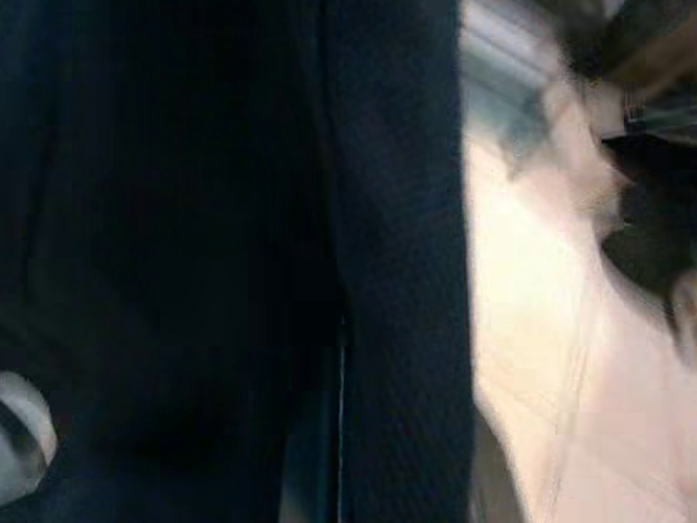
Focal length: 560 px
3D dist the point at (349,475) to the point at (374,43) ... 4.9 centimetres
point-to-point distance the point at (429,462)–the point at (376,411) ... 0.8 centimetres
the point at (624,446) camera range ... 96.2 centimetres
the point at (429,462) camera distance ... 6.0 centimetres
